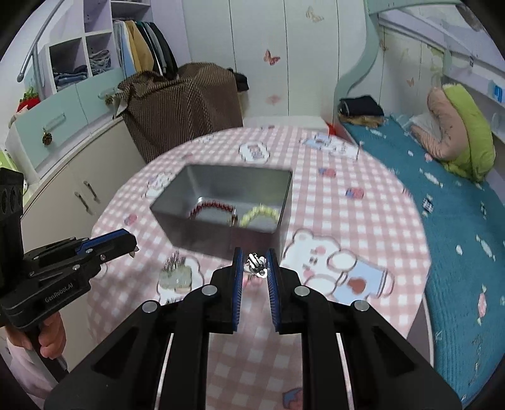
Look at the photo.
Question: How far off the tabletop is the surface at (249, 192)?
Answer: 1.0 in.

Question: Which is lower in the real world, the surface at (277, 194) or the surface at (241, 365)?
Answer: The surface at (241, 365).

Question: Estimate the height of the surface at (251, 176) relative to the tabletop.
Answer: 2.0 in.

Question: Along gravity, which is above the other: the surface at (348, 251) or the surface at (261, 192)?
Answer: The surface at (261, 192).

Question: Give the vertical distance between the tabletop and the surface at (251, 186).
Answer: 1.4 in.

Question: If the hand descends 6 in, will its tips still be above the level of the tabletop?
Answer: No.

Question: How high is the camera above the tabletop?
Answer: 7.6 in.

